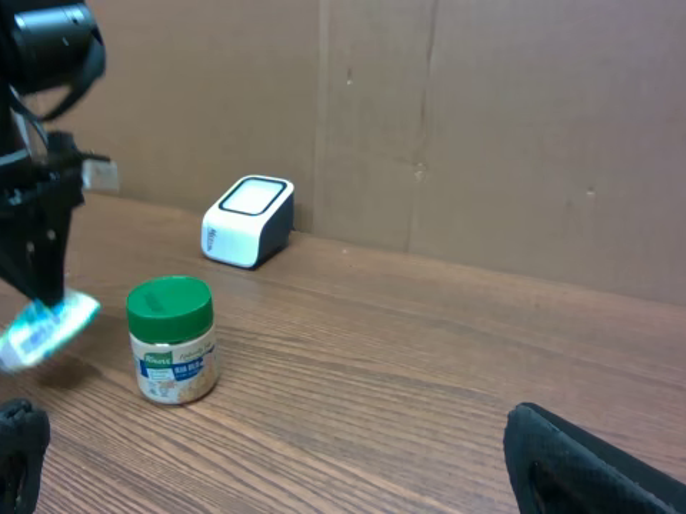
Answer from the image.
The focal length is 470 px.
Query: If the image were flipped vertically, which would be further left, the scanner or the pack?
Result: the pack
Query: At a constant speed, which of the pack or the scanner would the camera reach sooner if heading straight for it?
Result: the pack
Query: In standard image pixel coordinates, would the check x(the scanner) < x(the pack) pass?
Result: no
Query: Under the convention that brightness falls off with distance from the lens in a depth image, which object shows up more brightly, the scanner or the pack?
Result: the pack
